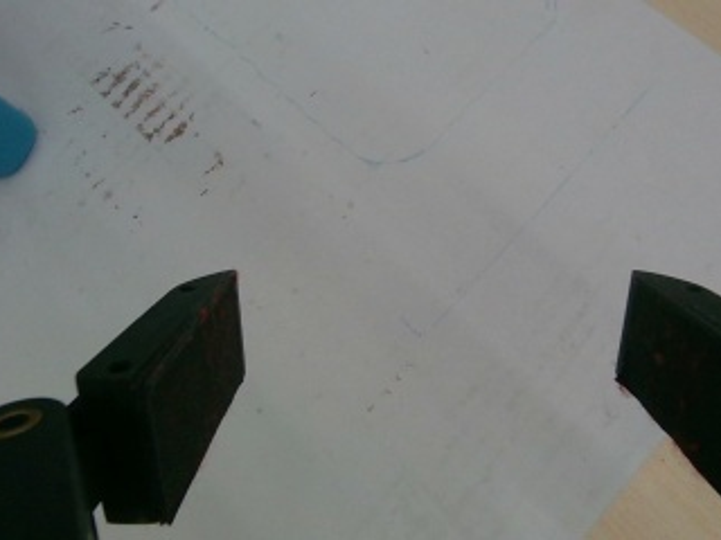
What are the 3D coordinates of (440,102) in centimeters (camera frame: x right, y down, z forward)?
(5.0, -10.5, 30.4)

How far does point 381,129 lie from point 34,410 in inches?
10.40

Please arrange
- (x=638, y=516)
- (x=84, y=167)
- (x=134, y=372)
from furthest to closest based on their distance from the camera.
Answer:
(x=84, y=167)
(x=638, y=516)
(x=134, y=372)

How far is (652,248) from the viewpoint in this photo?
273 mm

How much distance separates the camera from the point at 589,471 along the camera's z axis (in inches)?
9.79

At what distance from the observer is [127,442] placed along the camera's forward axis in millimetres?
67

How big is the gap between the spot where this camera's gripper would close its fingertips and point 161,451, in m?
0.063

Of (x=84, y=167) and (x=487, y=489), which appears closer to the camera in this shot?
(x=487, y=489)

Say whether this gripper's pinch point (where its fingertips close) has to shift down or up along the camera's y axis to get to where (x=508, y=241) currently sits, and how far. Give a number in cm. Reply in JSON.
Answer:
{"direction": "up", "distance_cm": 2.3}

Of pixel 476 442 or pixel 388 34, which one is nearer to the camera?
pixel 476 442

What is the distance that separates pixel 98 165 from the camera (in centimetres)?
31.0

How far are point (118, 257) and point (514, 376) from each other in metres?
0.238

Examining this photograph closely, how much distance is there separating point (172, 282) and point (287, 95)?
13.5 centimetres

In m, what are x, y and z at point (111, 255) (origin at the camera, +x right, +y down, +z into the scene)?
(-0.146, -0.009, 0.296)

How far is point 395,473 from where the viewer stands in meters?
0.256

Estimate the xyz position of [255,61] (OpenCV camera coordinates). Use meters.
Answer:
(-0.067, -0.135, 0.319)

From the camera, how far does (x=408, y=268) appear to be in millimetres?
281

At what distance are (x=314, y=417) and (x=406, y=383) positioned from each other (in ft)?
0.174

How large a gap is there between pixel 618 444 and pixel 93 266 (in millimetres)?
310

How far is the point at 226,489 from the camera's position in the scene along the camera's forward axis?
0.855 ft

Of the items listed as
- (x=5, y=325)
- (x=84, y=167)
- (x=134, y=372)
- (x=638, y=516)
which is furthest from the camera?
(x=84, y=167)

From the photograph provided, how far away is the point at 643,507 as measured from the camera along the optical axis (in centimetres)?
24.3

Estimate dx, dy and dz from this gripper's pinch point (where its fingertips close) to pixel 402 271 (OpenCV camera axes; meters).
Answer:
(0.010, -0.006, 0.169)

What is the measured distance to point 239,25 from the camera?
1.073 ft

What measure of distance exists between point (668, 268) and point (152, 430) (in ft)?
0.946

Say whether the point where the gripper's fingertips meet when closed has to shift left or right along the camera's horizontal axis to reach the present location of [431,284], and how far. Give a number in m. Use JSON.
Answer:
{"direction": "right", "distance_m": 0.026}

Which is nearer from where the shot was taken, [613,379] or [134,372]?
[134,372]
